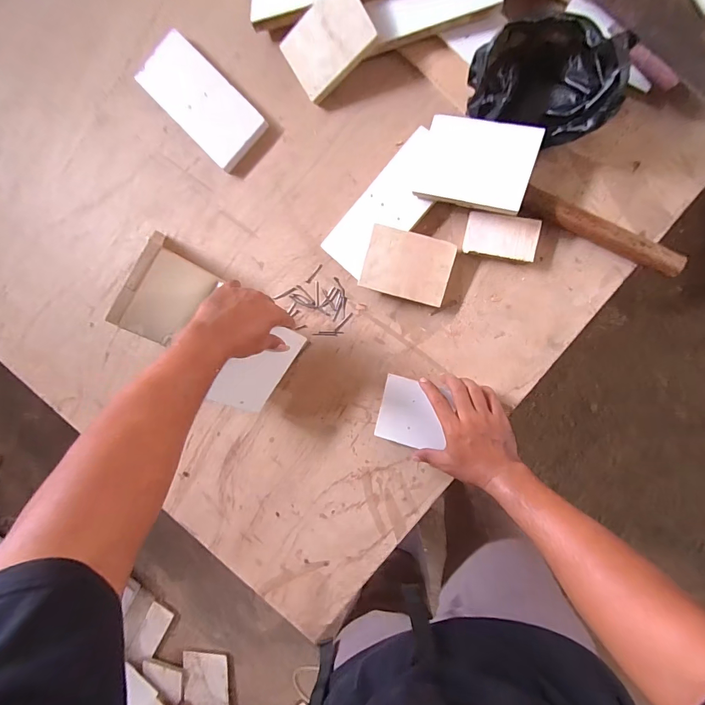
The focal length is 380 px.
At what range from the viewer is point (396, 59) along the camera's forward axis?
0.544 m

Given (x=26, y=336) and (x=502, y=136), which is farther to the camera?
(x=26, y=336)

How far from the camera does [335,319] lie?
59.1 centimetres

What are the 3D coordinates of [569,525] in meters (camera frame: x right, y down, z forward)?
(0.230, 0.184, 0.398)

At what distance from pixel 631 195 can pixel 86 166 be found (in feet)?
2.797

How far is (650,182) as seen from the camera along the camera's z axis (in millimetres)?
511

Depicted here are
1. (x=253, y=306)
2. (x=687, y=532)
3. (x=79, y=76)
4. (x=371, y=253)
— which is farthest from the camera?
(x=687, y=532)

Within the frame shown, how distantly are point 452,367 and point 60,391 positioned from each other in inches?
26.59

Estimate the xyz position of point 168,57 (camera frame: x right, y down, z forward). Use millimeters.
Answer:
(-286, -457, 582)

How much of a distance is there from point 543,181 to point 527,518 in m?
0.443

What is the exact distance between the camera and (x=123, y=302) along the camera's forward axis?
1.781ft

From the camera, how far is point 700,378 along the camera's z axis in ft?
3.662

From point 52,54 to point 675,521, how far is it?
187.9 cm

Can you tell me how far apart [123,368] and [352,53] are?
23.93 inches

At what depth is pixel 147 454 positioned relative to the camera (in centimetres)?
31.5

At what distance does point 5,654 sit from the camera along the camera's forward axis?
19.8 cm

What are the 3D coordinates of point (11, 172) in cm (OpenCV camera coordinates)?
(-58.6, -31.0, 64.6)

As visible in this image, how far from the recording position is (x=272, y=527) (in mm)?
622

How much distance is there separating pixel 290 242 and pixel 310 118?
19.1 cm

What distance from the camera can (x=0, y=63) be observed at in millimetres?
638

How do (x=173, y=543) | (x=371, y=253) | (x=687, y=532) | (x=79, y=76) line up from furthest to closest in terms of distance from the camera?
(x=173, y=543), (x=687, y=532), (x=79, y=76), (x=371, y=253)

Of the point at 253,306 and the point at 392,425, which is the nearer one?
the point at 253,306
